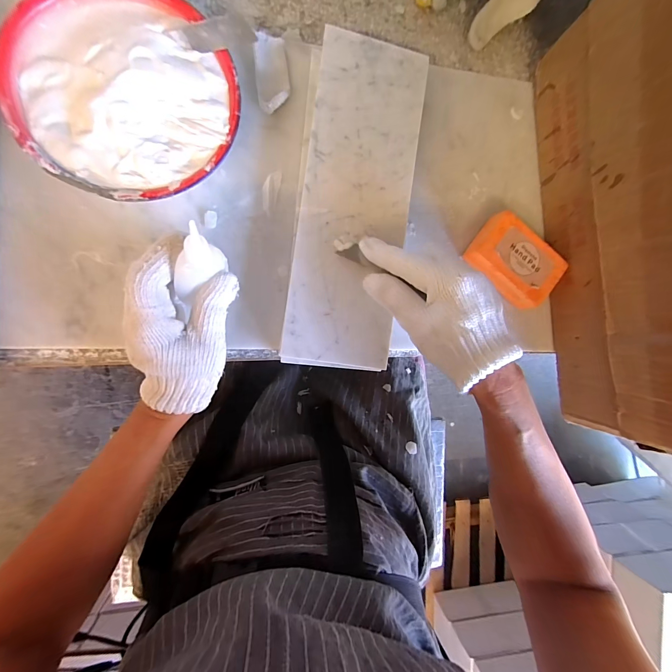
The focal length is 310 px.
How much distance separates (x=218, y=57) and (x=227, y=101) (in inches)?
1.43

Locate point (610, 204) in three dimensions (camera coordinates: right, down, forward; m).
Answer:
(0.242, -0.116, 0.275)

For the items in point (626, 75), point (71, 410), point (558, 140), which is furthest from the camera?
point (71, 410)

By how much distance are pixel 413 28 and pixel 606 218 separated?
0.283 m

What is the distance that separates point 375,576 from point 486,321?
0.789 feet

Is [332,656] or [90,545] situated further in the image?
[90,545]

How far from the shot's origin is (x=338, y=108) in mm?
285

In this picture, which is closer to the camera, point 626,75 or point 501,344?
point 501,344

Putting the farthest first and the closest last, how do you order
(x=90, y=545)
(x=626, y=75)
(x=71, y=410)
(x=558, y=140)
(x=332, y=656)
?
(x=71, y=410) → (x=558, y=140) → (x=626, y=75) → (x=90, y=545) → (x=332, y=656)

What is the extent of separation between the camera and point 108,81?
23.0cm

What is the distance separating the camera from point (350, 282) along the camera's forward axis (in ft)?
0.953

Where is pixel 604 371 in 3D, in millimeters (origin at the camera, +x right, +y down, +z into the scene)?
(259, 34, 300)

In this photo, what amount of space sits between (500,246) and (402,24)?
264 millimetres

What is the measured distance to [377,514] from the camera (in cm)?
33.0

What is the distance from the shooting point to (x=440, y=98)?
0.334 metres

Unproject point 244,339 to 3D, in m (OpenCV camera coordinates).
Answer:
(-0.093, 0.003, 0.316)

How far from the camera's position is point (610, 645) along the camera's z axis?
21.0cm

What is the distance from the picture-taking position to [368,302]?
0.294 metres

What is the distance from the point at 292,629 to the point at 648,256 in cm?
36.4

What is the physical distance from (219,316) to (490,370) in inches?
8.19

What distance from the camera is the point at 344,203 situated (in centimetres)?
29.0

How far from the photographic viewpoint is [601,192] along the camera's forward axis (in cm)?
28.1

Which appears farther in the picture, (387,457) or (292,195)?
(387,457)
